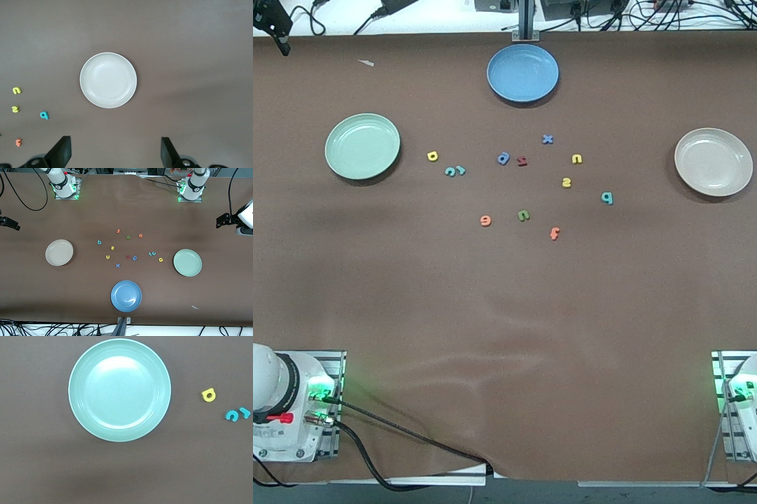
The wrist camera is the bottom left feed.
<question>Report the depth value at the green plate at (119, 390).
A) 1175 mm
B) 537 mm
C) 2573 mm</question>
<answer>B) 537 mm</answer>
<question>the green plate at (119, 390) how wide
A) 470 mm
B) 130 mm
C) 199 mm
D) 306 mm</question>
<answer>C) 199 mm</answer>
